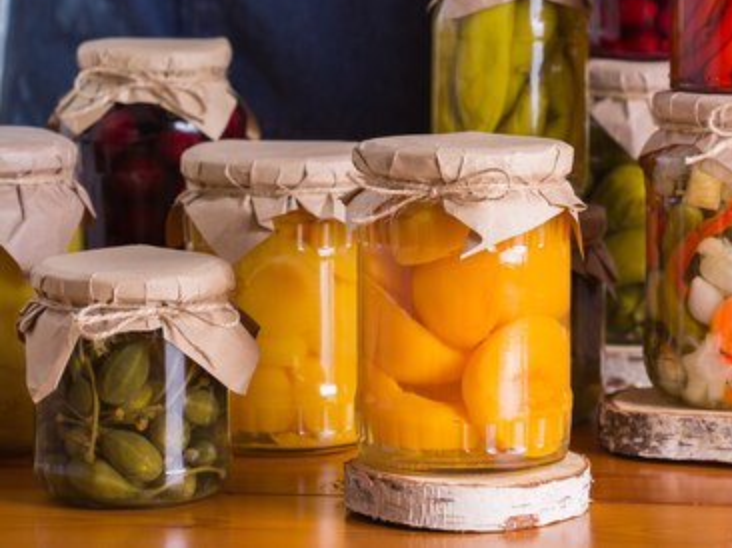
[INFO] depth reading for the jar of yellow pepper at (465, 301): 1.35 metres
[INFO] point (671, 283) or point (397, 99) farther away: Point (397, 99)
[INFO] depth at point (285, 321): 1.47 metres
